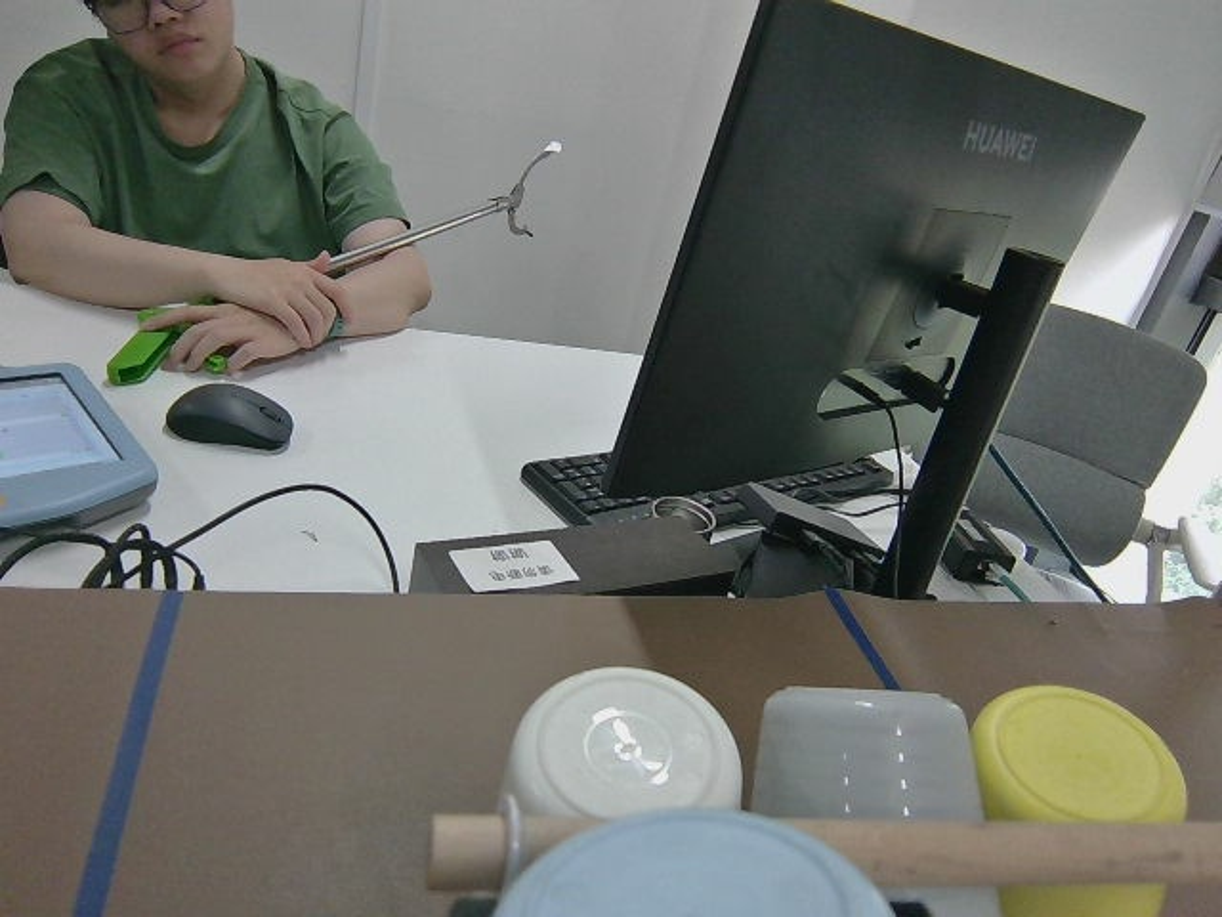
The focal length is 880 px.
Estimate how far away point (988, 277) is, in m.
0.708
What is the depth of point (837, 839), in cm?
18.5
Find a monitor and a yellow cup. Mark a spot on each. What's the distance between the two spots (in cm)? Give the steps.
Monitor: pixel (884, 157), depth ≈ 55.1 cm
Yellow cup: pixel (1062, 753), depth ≈ 25.3 cm
Offset across the image ≈ 27.5 cm
Depth offset = 55.1 − 25.3 = 29.8 cm
Straight-line distance = √(offset across the image² + depth offset²) = √(27.5² + 29.8²) = 40.5 cm
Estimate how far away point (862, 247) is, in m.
0.586
